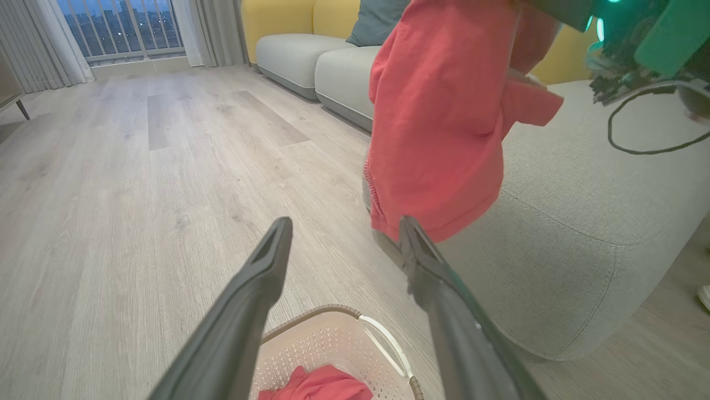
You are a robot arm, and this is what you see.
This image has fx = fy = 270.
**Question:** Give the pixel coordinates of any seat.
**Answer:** (566, 233)

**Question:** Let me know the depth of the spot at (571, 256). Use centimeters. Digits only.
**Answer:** 34.8

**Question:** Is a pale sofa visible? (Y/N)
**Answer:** Y

